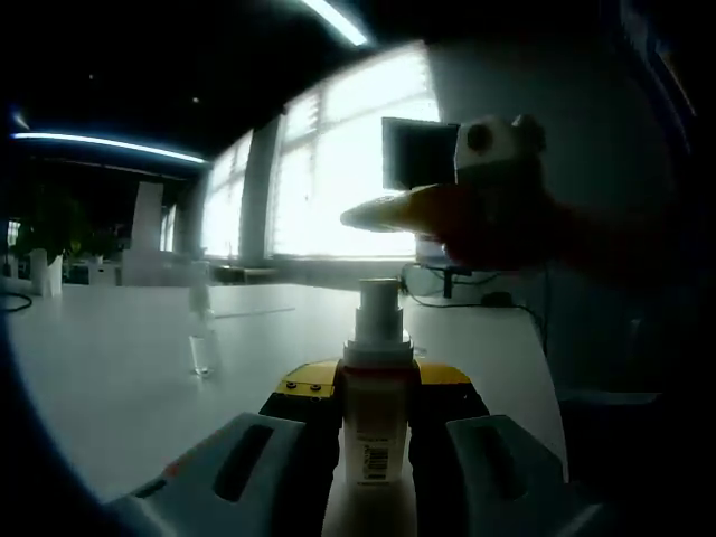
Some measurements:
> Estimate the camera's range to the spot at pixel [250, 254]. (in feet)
8.0
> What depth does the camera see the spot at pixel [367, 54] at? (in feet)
5.5
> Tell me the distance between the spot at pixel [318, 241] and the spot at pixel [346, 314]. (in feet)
4.5
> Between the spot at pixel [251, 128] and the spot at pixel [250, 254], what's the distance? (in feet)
6.0
